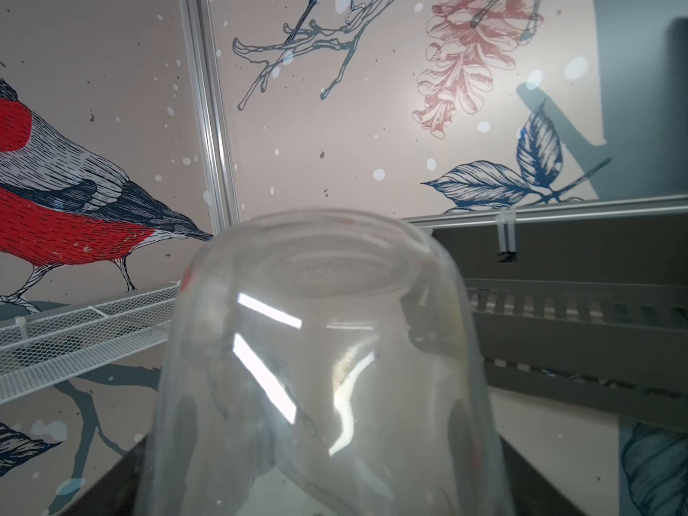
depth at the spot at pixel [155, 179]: 18 inches
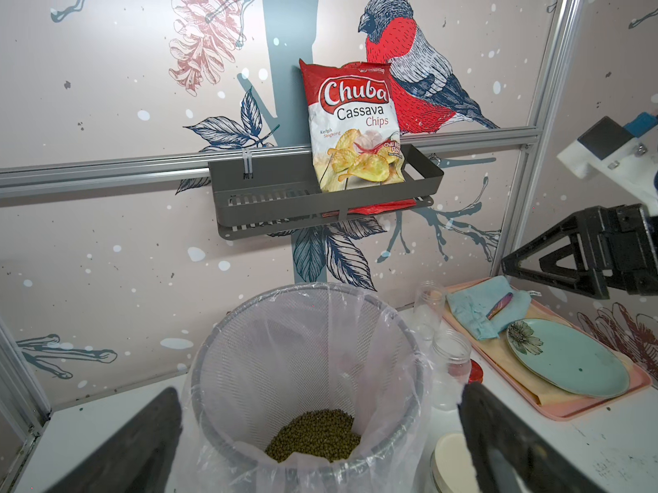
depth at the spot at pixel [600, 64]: 24 inches
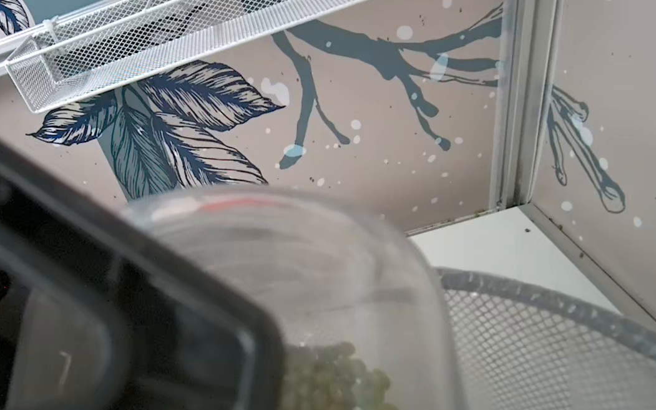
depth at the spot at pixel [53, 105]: 15 inches
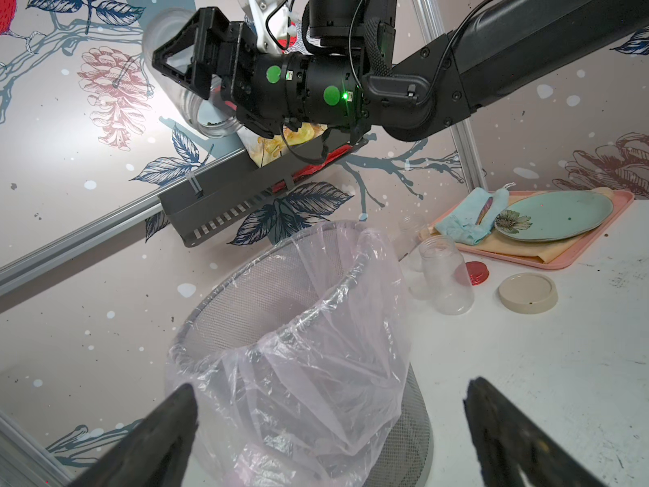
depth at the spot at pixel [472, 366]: 16 inches
